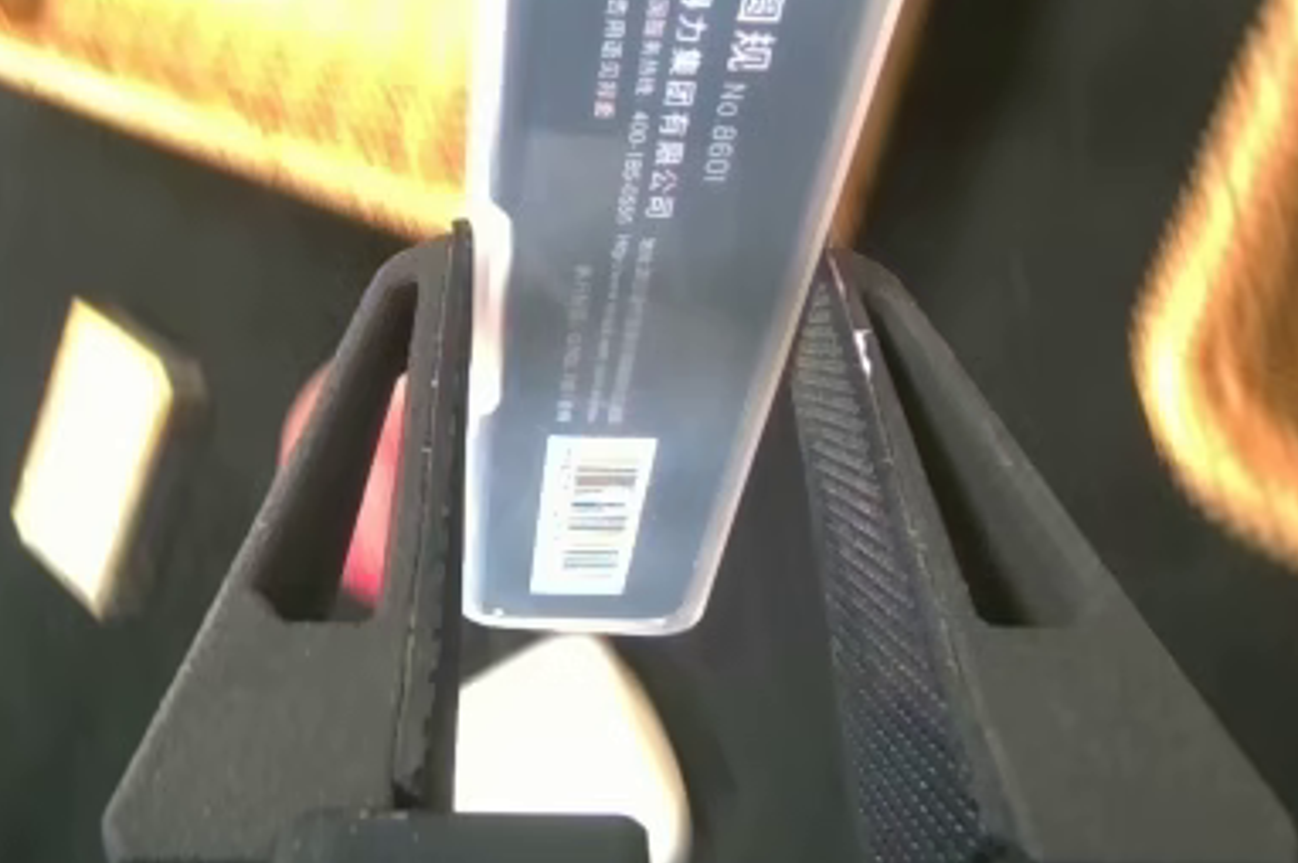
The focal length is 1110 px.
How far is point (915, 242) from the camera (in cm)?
26.4
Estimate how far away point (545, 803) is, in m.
0.302
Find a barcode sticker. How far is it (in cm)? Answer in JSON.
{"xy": [596, 480], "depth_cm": 13.4}
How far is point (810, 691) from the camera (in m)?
0.271
